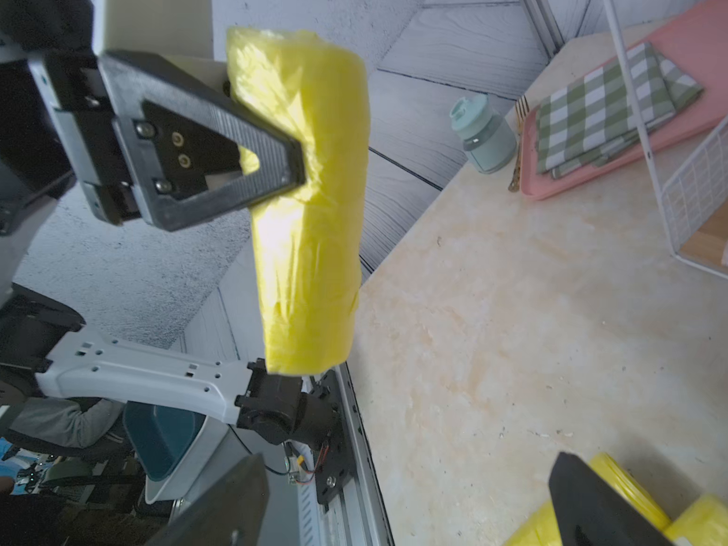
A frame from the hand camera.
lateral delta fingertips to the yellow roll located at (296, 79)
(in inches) Roughly 1.6 inches left for the yellow roll located at (296, 79).
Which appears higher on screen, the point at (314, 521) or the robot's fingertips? In the photo, the robot's fingertips appear higher than the point at (314, 521).
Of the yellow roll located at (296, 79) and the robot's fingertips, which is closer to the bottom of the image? The robot's fingertips are closer to the bottom edge than the yellow roll located at (296, 79).
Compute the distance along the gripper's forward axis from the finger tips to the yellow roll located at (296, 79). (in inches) 2.4 inches forward.
